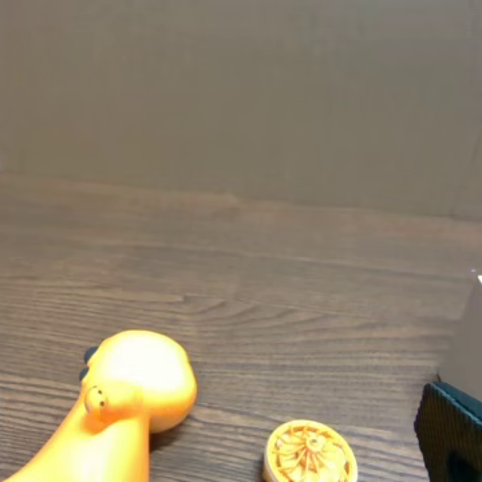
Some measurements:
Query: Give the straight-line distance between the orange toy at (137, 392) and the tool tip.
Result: Approximately 0.150m.
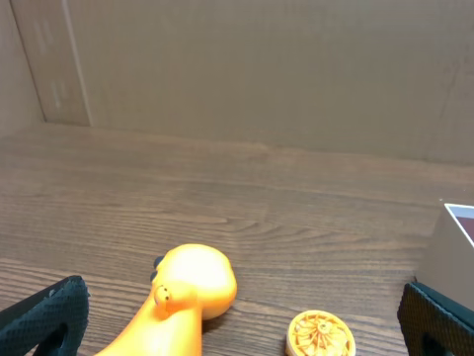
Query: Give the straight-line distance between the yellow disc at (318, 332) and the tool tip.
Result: Approximately 0.186m.
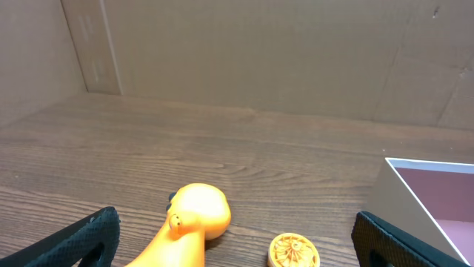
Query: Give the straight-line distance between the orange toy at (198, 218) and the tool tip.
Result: Approximately 0.149m.
